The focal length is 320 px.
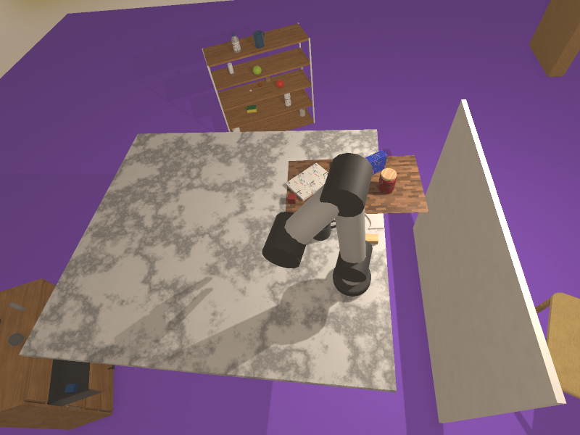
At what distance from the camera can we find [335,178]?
0.72m

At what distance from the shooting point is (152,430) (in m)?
1.77

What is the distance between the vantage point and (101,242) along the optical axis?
139.4cm

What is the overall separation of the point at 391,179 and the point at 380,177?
0.05 metres

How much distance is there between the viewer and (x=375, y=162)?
1.38 m

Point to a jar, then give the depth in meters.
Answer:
(387,180), 1.304 meters

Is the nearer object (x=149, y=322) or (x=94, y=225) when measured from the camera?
(x=149, y=322)

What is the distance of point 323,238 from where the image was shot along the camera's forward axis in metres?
1.26

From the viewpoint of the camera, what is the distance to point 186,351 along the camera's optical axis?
1092 mm

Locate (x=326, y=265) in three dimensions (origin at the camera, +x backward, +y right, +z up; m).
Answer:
(-1.215, 0.138, -0.182)

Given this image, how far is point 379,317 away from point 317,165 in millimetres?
727

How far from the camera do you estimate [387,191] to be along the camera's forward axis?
135.4 centimetres

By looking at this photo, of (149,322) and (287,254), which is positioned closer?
(287,254)

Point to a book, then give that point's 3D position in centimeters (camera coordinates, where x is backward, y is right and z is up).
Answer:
(308, 181), at (-144.3, 8.3, 16.1)

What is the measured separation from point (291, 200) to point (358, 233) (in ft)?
1.83

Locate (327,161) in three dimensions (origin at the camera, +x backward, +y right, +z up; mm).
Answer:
(-1520, 176, 265)

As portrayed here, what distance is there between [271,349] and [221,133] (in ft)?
3.76

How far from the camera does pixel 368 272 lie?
1.14 meters

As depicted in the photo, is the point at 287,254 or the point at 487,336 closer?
the point at 287,254
